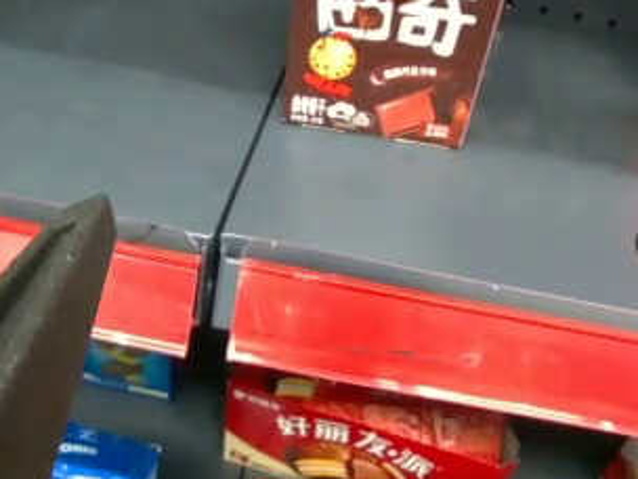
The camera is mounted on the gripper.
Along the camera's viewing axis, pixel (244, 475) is 23.9 inches out.
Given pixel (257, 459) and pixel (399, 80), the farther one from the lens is pixel (257, 459).
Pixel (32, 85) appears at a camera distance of 12.4 inches.
